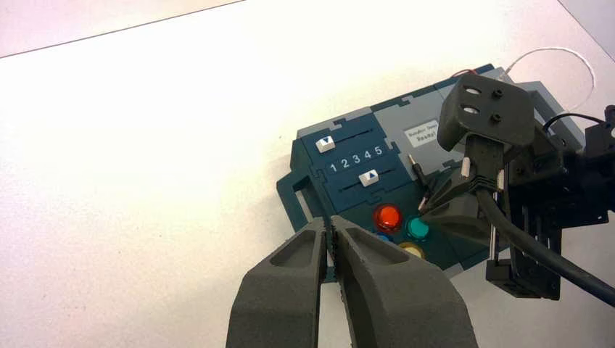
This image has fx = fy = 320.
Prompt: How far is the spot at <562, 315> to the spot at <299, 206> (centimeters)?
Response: Roughly 38.1 centimeters.

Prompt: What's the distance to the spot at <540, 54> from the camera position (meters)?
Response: Roughly 0.569 meters.

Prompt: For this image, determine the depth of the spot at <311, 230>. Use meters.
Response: Roughly 0.117 meters.

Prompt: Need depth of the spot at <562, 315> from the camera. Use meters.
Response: Roughly 0.409 meters.

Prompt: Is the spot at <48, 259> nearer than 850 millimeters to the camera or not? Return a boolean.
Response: True

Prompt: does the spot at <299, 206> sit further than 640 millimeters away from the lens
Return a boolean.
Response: False

